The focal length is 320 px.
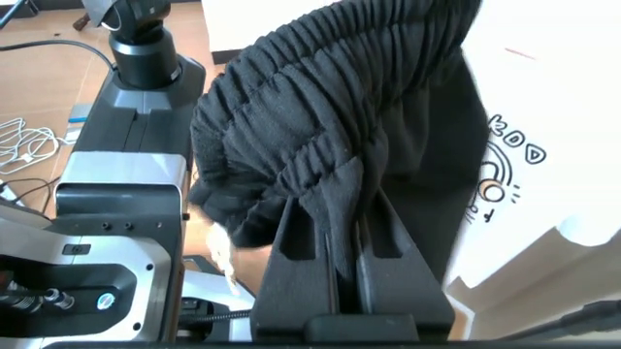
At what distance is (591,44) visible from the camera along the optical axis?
0.388m

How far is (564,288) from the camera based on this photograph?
73.9 cm

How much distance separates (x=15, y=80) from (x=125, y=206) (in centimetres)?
225.0

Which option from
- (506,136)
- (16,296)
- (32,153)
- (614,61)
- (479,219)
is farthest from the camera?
(32,153)

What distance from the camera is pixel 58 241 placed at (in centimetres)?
34.9

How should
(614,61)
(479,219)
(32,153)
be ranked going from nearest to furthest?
(614,61), (479,219), (32,153)

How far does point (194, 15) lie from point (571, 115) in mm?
2447

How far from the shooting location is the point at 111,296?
33.2cm

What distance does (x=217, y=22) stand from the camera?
1790mm

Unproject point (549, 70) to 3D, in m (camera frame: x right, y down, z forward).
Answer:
(0.336, -0.146, 0.427)

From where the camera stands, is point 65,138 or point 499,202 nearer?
point 499,202

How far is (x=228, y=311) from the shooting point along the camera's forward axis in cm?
88.8

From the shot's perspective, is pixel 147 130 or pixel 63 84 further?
pixel 63 84

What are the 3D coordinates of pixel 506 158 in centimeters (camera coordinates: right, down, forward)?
(35.6, -3.0, 55.6)

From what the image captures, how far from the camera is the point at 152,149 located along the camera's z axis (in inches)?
16.92

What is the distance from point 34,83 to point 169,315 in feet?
7.563

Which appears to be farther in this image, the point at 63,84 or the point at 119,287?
the point at 63,84

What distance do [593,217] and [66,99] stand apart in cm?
237.1

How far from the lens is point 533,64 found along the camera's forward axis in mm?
432

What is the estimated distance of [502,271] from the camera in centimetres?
93.1

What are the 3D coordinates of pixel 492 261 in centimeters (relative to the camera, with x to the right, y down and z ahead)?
(45.1, 21.1, 75.6)

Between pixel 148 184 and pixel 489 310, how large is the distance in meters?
1.138

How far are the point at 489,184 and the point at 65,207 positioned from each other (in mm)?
695
